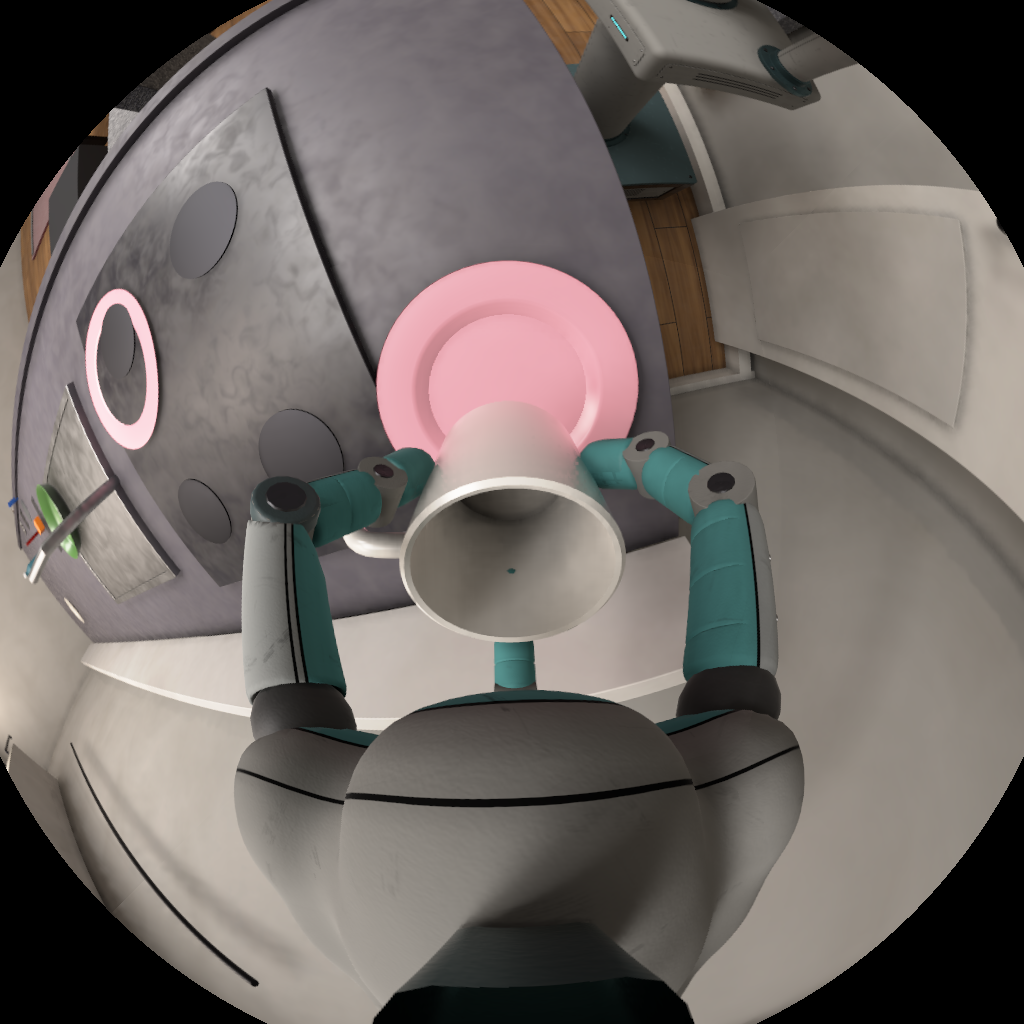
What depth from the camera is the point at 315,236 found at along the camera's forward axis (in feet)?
0.695

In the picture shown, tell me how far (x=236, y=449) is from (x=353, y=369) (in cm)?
20.4

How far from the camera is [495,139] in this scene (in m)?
0.177

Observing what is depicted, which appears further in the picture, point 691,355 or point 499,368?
point 691,355

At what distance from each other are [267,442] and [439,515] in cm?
30.0

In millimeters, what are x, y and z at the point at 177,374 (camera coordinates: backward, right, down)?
(-259, -425, -175)

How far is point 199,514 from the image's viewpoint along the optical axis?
374 millimetres

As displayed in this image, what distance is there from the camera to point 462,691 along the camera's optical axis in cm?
33.8

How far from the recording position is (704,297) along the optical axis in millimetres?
973

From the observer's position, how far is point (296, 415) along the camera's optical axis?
0.310 metres

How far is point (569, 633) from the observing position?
361 mm

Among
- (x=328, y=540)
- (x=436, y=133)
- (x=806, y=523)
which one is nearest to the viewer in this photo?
(x=328, y=540)

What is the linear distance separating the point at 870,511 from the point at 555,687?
2.360 feet

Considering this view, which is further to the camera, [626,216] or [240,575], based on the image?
[240,575]

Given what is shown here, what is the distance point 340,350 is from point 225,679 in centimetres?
63.3

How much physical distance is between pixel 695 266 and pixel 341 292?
1270mm

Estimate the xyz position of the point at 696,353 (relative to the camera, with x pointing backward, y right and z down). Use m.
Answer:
(-1.105, 0.722, -0.620)

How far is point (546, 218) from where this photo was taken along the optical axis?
0.229 metres

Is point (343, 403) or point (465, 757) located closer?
point (465, 757)

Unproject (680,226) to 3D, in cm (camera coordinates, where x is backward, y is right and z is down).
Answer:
(-82.0, 60.7, -102.8)

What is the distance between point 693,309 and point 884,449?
836mm

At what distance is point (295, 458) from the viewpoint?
0.337m

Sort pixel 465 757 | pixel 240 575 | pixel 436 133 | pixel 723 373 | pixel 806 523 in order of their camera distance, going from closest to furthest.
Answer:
pixel 465 757, pixel 436 133, pixel 240 575, pixel 806 523, pixel 723 373
